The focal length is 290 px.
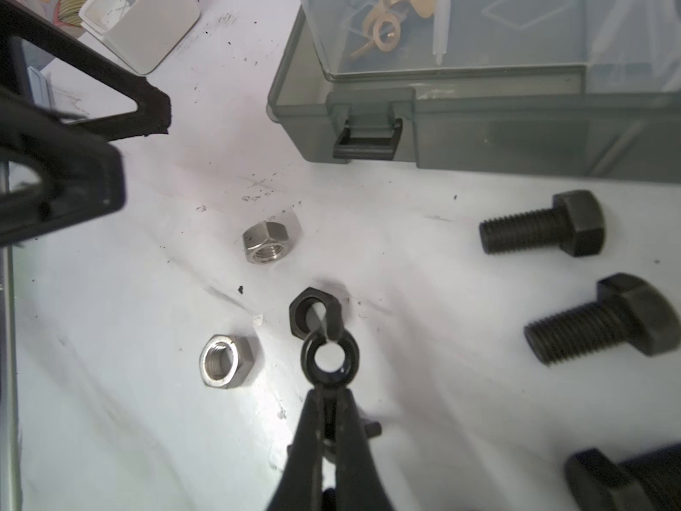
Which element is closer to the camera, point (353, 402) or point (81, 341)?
point (353, 402)

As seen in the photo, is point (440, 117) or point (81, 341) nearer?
point (440, 117)

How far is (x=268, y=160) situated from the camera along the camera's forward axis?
0.191 metres

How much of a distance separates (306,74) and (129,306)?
0.589ft

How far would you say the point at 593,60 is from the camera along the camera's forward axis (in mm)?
143

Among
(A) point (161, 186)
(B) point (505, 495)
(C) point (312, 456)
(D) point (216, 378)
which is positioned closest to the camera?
(C) point (312, 456)

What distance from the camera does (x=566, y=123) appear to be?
10.8 centimetres

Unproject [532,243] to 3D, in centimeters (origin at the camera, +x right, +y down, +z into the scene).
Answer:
(8.0, -0.5, 12.6)

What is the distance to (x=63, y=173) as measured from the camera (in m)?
0.059

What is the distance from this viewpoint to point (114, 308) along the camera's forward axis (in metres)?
0.189

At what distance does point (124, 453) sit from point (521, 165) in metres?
0.248

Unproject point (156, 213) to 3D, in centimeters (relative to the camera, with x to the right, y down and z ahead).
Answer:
(-13.5, -2.9, 20.4)

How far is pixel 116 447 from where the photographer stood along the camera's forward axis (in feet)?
0.529

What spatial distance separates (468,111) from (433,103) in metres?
0.013

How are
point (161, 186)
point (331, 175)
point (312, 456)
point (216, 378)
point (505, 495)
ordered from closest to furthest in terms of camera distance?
point (312, 456), point (505, 495), point (216, 378), point (331, 175), point (161, 186)

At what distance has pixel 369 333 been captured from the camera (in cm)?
14.4

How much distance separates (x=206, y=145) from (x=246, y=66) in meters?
0.072

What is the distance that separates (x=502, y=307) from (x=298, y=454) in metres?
0.106

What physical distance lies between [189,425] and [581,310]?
0.186 metres

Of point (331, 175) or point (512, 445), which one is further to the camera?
point (331, 175)

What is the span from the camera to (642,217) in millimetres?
130

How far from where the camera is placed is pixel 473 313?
13.5 centimetres

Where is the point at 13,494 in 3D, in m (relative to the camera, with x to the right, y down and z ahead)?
(-0.196, 0.134, 0.170)
